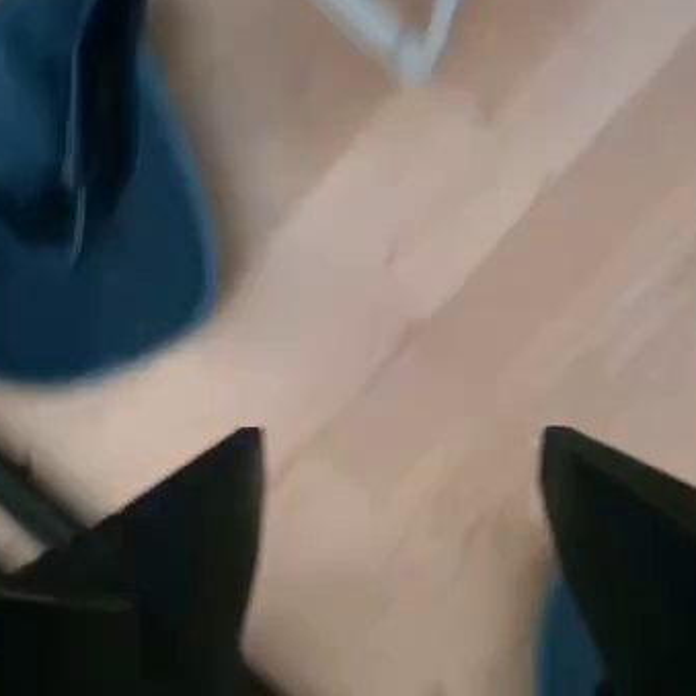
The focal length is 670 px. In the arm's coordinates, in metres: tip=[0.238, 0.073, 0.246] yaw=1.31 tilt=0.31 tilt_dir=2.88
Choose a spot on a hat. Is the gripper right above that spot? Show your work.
Hat: pixel (7, 161)
Going straight down, the gripper lands at: (359, 350)
Gap right in the picture: about -0.179 m
Gap up in the picture: about 0.099 m
Picture right, in the arm's axes = (cos(yaw), sin(yaw)) = (cos(1.31), sin(1.31)) = (0.258, 0.966)
Picture up, in the arm's axes = (-sin(yaw), cos(yaw)) = (-0.966, 0.258)
Move = gap right * picture right + gap up * picture up = -0.179 * (0.258, 0.966) + 0.099 * (-0.966, 0.258) = (-0.142, -0.147) m
Target = tip + move = (0.238, 0.073) + (-0.142, -0.147) = (0.096, -0.074) m
Distance to move = sqrt((-0.142)^2 + (-0.147)^2) = 0.204 m
Lined up (within 0.02 m)? 0.204 >= 0.02, so no
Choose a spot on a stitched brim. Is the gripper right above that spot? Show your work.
Stitched brim: pixel (48, 325)
Going straight down, the gripper lands at: (359, 350)
Gap right in the picture: about -0.163 m
Gap up in the picture: about 0.016 m
Picture right, in the arm's axes = (cos(yaw), sin(yaw)) = (cos(1.31), sin(1.31)) = (0.258, 0.966)
Picture up, in the arm's axes = (-sin(yaw), cos(yaw)) = (-0.966, 0.258)
Move = gap right * picture right + gap up * picture up = -0.163 * (0.258, 0.966) + 0.016 * (-0.966, 0.258) = (-0.058, -0.153) m
Target = tip + move = (0.238, 0.073) + (-0.058, -0.153) = (0.180, -0.080) m
Distance to move = sqrt((-0.058)^2 + (-0.153)^2) = 0.164 m
Lined up (within 0.02 m)? 0.164 >= 0.02, so no
